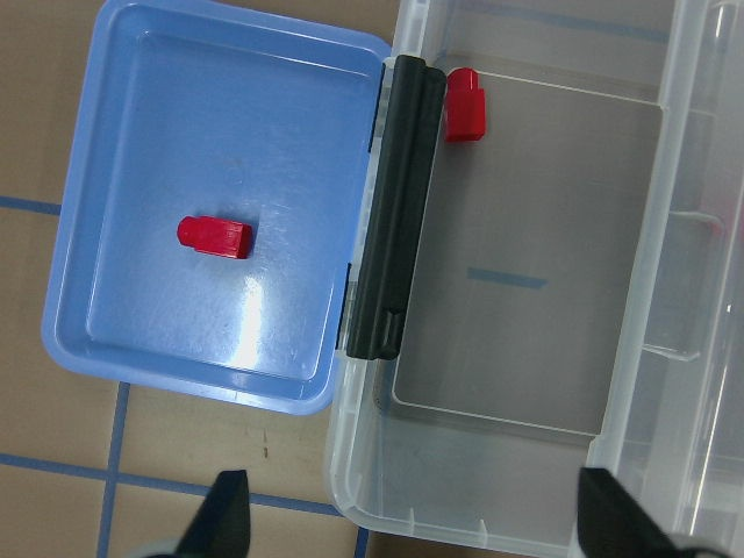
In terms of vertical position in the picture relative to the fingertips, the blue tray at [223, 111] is further up.
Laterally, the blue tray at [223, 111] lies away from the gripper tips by 14.9 cm left.
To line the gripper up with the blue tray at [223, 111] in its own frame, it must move 17.6 cm up.
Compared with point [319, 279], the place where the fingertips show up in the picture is lower.
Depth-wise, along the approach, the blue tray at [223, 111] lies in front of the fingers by 34.6 cm.
